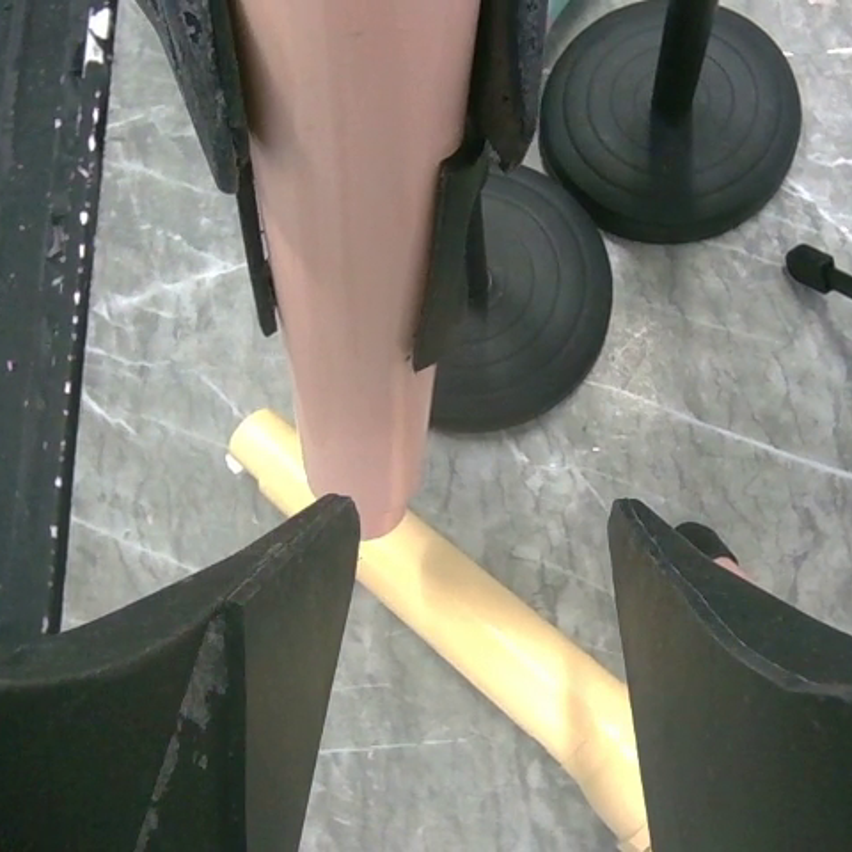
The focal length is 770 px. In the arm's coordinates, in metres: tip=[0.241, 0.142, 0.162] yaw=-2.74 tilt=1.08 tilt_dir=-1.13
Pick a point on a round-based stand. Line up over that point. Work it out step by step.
Round-based stand: pixel (531, 338)
Where the gripper would land: (528, 554)
Gap right in the picture ≈ 0.003 m
Gap up in the picture ≈ 0.084 m
Picture right, in the arm's axes = (cos(yaw), sin(yaw)) = (cos(-2.74), sin(-2.74)) = (-0.920, -0.391)
Picture up, in the arm's axes = (-sin(yaw), cos(yaw)) = (0.391, -0.920)
Move = gap right × picture right + gap up × picture up = 0.003 × (-0.920, -0.391) + 0.084 × (0.391, -0.920) = (0.030, -0.078) m
Goal = tip + move = (0.241, 0.142) + (0.030, -0.078) = (0.271, 0.064) m
Distance to move = √(0.030² + (-0.078)²) = 0.084 m
Lined up before the move (within 0.02 m)? 0.084 ≥ 0.02, so no
